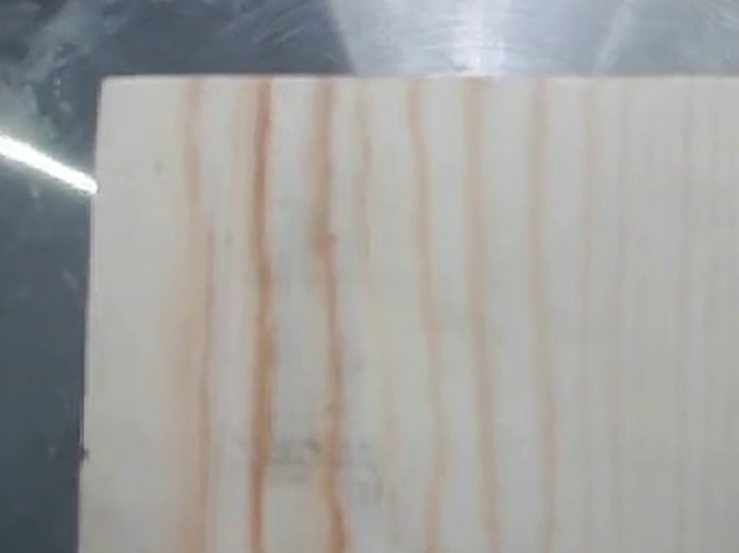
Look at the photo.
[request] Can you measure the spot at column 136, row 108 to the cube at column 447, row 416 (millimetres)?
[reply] About 51 mm.
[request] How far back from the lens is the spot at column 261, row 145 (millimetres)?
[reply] 123 mm or so.
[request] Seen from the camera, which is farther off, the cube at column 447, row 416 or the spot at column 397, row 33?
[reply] The spot at column 397, row 33 is farther.
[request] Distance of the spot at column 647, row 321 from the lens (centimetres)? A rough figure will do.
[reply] Around 11 cm.
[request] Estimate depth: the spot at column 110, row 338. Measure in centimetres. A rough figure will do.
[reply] Its depth is about 12 cm.
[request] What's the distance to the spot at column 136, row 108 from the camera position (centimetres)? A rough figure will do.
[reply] That's 13 cm.
